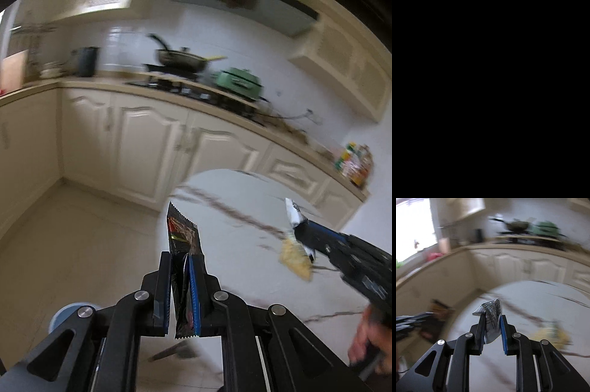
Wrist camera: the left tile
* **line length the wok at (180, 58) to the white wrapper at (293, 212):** 0.999 metres
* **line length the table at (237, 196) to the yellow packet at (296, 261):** 0.200 metres
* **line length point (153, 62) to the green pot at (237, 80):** 0.770 metres
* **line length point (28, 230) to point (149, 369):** 1.018 metres
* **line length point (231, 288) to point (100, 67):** 1.767 metres
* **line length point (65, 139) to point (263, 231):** 1.261 metres
